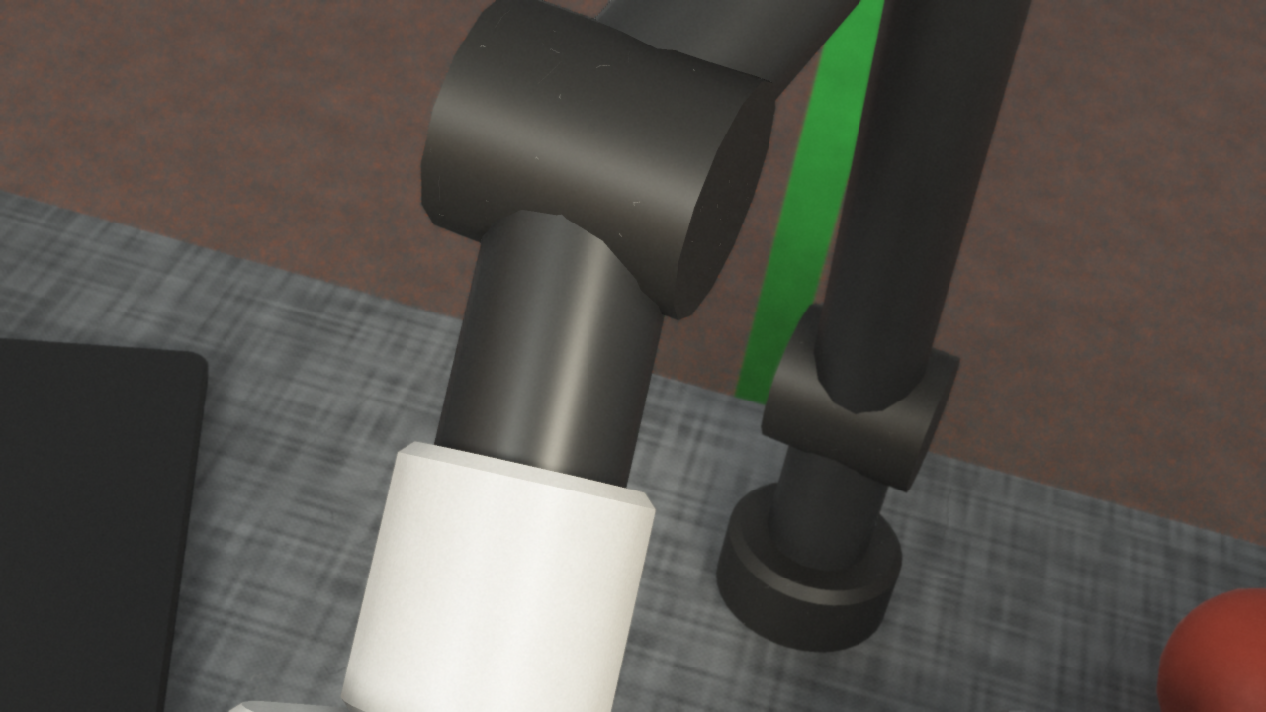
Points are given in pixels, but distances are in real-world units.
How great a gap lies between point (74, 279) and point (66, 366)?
79 mm

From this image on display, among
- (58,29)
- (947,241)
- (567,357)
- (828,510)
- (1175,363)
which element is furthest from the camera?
(58,29)

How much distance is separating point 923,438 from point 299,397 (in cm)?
29.2

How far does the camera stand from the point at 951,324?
2.585 meters

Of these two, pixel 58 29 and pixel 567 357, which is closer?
pixel 567 357

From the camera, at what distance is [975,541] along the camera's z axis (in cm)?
82.9

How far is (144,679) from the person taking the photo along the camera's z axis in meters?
0.677

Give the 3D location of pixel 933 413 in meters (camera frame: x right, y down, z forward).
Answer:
(0.110, 0.021, 0.686)

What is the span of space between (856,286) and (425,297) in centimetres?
183.1

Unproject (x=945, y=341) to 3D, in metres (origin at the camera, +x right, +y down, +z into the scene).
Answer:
(0.424, -0.019, 2.551)

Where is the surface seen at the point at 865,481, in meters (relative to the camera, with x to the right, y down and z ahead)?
(0.089, 0.048, 0.719)

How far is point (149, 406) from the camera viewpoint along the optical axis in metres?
0.791

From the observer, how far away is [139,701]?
66.9 centimetres

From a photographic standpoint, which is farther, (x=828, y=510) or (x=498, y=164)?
(x=828, y=510)

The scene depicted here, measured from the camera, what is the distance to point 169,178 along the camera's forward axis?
255.1 centimetres

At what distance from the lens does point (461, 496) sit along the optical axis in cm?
37.8

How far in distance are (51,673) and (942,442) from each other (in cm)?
180.8

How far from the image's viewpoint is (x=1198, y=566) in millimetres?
841

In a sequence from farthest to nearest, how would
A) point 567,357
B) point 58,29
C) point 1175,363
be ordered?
point 58,29, point 1175,363, point 567,357

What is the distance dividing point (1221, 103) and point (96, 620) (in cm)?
287.4

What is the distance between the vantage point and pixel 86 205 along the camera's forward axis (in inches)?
97.32

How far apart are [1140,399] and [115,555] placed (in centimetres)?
200.4
